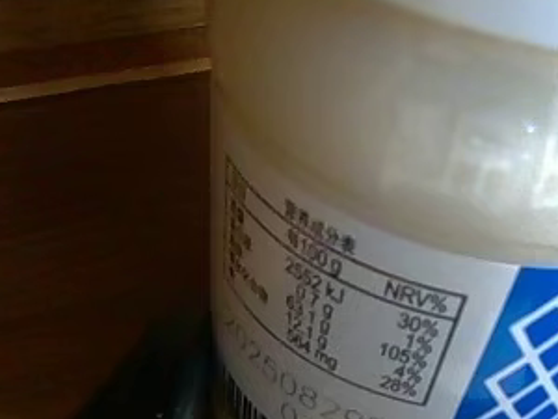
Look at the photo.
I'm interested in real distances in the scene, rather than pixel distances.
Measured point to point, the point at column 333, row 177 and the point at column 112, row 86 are 11.9cm apart.
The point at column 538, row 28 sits 5.1cm from the camera.
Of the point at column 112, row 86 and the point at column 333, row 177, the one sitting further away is the point at column 112, row 86.
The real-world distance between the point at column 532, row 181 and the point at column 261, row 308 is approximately 3.1cm.
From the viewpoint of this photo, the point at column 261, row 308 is 7.5cm away.
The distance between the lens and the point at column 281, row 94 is 6.2cm.
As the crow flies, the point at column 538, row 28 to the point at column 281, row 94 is 2.1cm.
